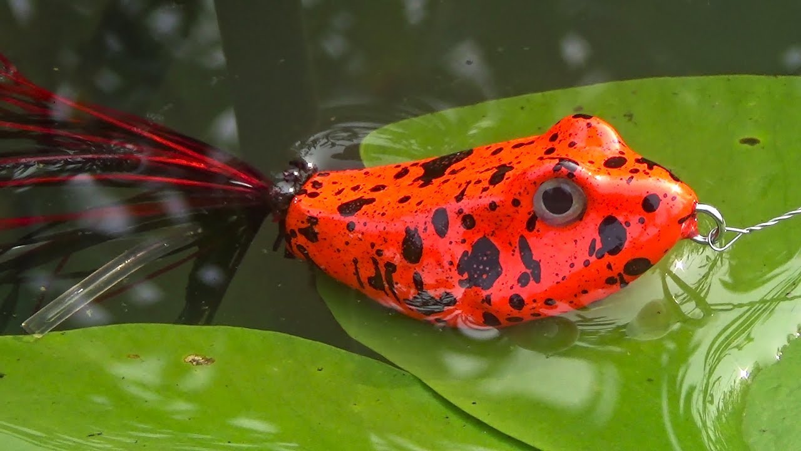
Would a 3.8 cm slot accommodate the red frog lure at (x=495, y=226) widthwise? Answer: yes
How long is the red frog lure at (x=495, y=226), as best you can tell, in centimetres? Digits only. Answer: 5.2
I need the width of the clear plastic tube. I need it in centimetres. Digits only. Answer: 0.3
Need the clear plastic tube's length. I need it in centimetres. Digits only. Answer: 3.1
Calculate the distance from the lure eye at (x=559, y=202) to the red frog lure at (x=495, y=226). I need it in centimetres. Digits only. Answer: 0.9
